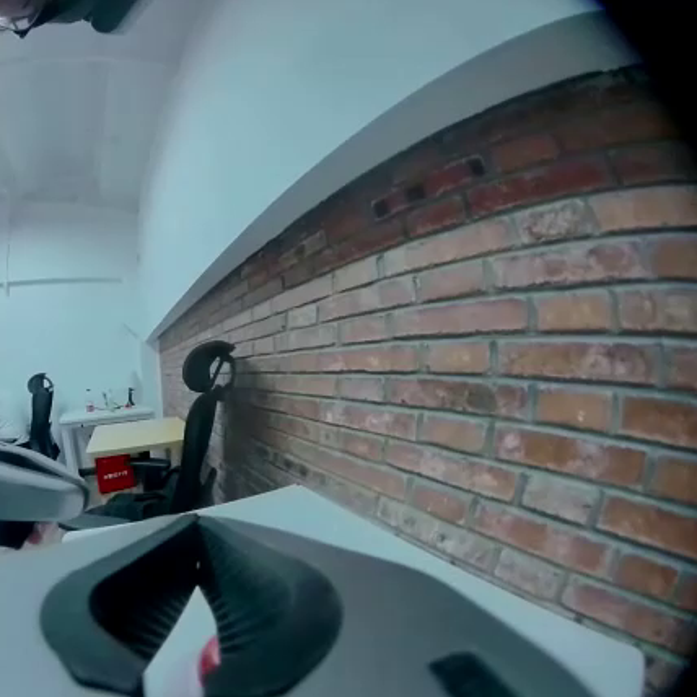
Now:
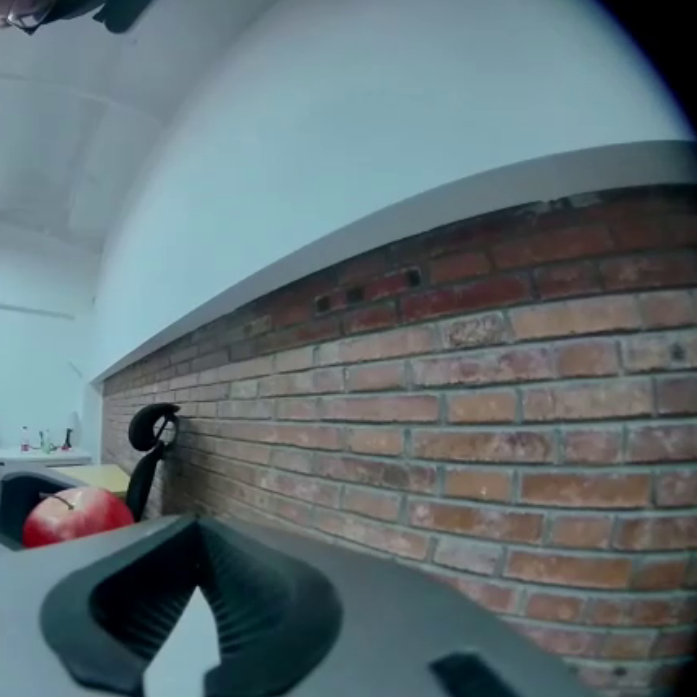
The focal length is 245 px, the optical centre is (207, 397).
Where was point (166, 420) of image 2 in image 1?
[222, 362]
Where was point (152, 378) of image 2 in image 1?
[205, 324]
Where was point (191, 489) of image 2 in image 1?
[252, 431]
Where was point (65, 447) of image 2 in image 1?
[129, 404]
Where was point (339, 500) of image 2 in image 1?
[416, 430]
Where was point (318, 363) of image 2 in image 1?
[383, 274]
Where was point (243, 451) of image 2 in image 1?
[305, 385]
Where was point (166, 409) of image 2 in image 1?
[219, 349]
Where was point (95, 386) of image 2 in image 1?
[150, 344]
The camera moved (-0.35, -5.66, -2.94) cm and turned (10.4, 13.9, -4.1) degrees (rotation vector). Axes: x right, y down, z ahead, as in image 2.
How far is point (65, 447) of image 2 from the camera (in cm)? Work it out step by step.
In image 1: (129, 404)
Lens distortion: too large to triangulate
Depth ≈ 200.0 cm
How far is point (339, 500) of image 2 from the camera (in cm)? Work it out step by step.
In image 1: (416, 430)
Lens distortion: too large to triangulate
Depth ≈ 43.2 cm
